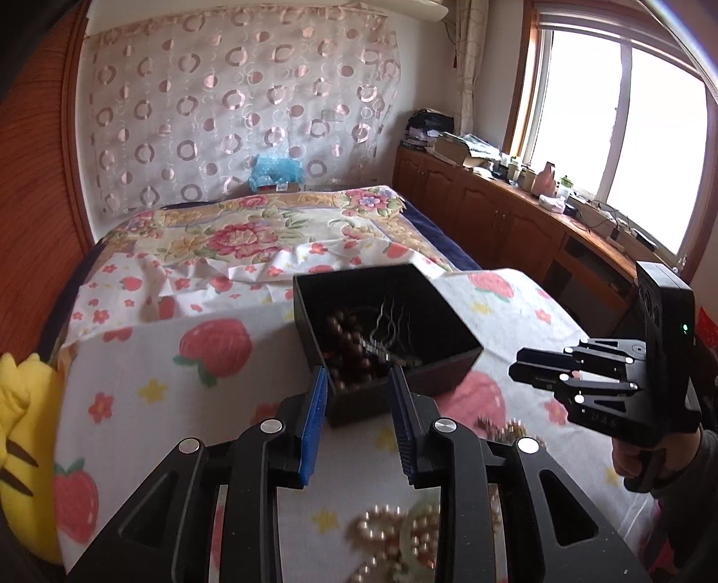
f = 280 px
what depth is the point at (203, 258) at
I need it in m. Number only.
0.790
How far is the point at (444, 115) away from the point at (259, 84)? I need it in m. Number only.
1.385
Is the point at (259, 84) located more distant from the camera compared to the point at (445, 454)? (Y/N)
Y
At what distance from the camera does the point at (444, 265) appear? I need it in m. Number only.
0.963
So how far away from us is the point at (444, 115) in this picture? I need it in m. Number only.
1.708
Camera-to-point at (299, 535) range? I need it in m. Number only.
0.132
Find the depth of the point at (467, 235). I need it in m. Number only.
1.600
Compute the norm of the vector from the point at (445, 454) to the point at (467, 235). I need it in m. Number only.
1.735
